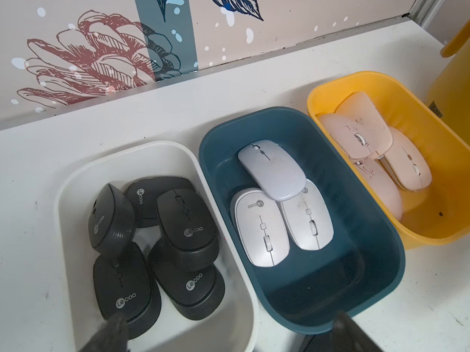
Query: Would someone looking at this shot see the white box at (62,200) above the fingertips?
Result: yes
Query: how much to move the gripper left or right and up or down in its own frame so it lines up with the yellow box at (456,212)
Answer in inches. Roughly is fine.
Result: right: 12 inches, down: 4 inches
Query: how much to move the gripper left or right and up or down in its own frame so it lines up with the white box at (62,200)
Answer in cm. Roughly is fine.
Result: left: 18 centimeters, down: 6 centimeters
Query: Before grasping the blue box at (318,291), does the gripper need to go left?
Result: no
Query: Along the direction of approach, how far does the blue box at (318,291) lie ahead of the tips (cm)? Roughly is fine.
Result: about 15 centimeters
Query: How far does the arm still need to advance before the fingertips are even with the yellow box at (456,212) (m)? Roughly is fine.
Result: about 0.23 meters
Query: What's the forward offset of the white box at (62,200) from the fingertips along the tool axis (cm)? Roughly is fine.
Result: about 18 centimeters
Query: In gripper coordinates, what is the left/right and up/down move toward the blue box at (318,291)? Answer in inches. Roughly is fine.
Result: right: 4 inches, down: 6 inches
